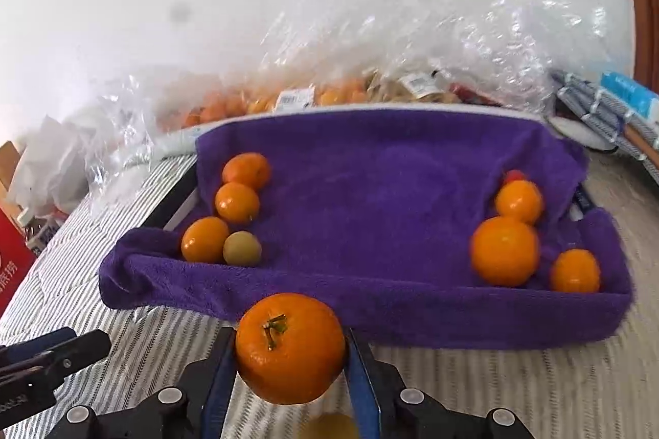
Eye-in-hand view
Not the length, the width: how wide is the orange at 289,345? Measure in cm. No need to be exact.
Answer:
around 4 centimeters
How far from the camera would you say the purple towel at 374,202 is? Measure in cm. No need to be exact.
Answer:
around 22 centimeters
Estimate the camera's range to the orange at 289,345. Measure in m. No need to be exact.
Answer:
around 0.10 meters
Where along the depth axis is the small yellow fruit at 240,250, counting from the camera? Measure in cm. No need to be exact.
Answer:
around 20 centimeters
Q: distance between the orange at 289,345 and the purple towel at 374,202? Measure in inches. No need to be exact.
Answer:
around 6 inches
